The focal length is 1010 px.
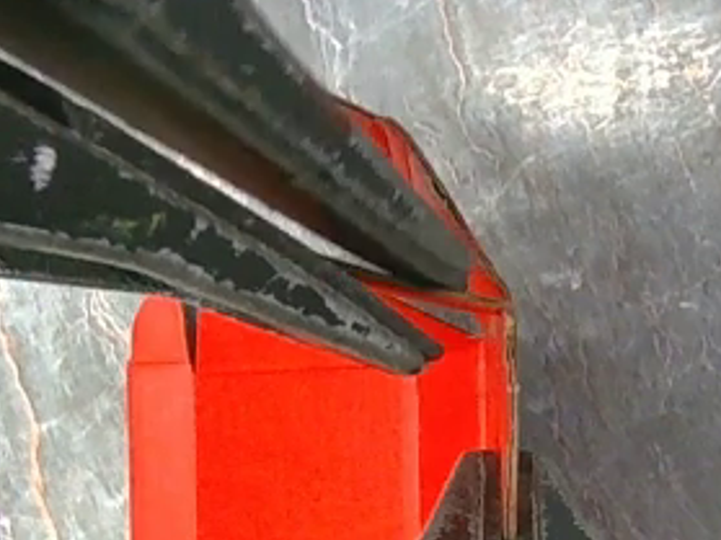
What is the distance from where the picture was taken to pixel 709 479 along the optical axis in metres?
0.234

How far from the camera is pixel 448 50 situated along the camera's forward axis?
26.2 centimetres

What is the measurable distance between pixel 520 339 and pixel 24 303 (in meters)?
0.146

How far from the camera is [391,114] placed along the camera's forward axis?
0.267 metres

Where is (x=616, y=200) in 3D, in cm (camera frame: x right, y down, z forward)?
(6.3, -1.7, 24.5)

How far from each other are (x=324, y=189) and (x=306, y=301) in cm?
1.2

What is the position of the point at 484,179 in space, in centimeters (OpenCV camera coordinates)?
(3.2, -2.3, 25.8)

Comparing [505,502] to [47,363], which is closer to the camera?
[505,502]

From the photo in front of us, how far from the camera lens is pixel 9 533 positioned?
1.014 feet

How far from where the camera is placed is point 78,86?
98 mm

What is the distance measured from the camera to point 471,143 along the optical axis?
259mm

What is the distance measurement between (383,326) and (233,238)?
0.026 metres

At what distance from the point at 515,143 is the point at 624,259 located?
0.040 metres

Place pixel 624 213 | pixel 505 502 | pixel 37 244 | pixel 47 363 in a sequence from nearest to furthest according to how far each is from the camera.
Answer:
pixel 37 244 < pixel 505 502 < pixel 624 213 < pixel 47 363

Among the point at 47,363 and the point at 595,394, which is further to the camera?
the point at 47,363

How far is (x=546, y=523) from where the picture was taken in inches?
4.34

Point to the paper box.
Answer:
[295,484]

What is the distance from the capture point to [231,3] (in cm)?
8.9
